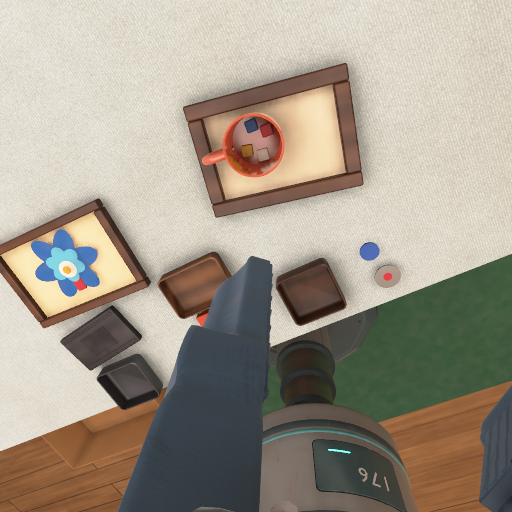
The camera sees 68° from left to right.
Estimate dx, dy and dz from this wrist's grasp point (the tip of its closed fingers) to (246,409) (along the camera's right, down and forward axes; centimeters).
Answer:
(-0.4, 1.4, -7.6)

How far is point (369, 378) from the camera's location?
5.310ft

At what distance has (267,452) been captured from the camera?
2.135ft

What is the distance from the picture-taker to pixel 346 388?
164.7cm

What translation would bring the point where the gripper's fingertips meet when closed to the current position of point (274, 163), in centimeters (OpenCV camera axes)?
(2.1, -13.5, 33.6)

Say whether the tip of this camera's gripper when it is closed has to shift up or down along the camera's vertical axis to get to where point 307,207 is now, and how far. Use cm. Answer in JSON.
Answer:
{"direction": "up", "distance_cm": 9.0}

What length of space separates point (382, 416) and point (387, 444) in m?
1.13

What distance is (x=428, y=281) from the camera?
612 millimetres

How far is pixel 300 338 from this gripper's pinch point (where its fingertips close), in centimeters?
93.7

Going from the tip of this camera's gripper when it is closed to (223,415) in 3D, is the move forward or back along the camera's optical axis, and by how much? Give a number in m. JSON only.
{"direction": "back", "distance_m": 0.079}

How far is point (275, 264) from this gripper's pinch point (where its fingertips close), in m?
0.47

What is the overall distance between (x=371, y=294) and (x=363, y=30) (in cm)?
38.2

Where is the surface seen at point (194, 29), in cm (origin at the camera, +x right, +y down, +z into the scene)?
(-7.9, -29.1, 48.9)

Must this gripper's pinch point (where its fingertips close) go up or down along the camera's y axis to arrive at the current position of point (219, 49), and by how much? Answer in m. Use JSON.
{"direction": "up", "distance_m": 0.286}

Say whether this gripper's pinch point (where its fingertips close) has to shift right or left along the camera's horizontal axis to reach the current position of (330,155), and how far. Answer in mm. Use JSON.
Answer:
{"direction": "right", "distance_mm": 102}

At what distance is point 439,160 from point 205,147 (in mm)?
330

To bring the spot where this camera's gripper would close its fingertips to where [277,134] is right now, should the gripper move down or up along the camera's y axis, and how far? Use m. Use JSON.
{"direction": "up", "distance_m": 0.183}

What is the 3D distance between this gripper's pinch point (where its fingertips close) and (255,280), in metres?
0.03

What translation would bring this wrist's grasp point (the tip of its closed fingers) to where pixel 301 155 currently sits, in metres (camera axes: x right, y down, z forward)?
(0.062, -0.158, 0.387)

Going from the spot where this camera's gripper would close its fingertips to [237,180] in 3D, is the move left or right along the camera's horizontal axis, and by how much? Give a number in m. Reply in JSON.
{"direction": "left", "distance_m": 0.030}
